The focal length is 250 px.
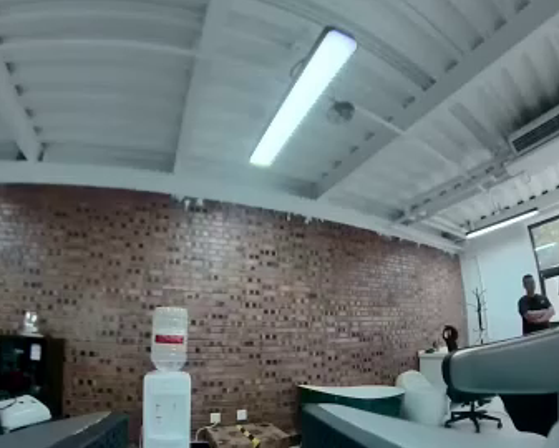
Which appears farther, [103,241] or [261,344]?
[261,344]

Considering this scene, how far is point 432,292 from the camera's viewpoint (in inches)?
149.85

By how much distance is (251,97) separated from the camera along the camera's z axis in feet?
6.589

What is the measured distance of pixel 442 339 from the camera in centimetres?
359.9

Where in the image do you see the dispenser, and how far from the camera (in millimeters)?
(166, 428), 1089 millimeters

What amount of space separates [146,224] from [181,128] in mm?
897

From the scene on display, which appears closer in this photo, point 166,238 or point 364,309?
point 166,238

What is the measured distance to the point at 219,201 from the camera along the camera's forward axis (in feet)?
8.318

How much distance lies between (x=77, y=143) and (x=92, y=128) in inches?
11.67

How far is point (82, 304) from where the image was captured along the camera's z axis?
1538 millimetres

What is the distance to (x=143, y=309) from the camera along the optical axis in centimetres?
177.1

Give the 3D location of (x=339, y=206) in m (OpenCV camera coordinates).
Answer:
(0.770, -0.233, 3.357)

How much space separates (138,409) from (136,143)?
96.74 inches

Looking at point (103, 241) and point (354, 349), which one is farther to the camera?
point (354, 349)

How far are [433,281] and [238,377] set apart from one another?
3.582 meters

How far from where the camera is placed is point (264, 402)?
1.938 m

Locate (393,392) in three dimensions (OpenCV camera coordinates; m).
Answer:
(1.229, 1.579, 2.105)

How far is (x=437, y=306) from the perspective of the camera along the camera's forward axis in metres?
3.779
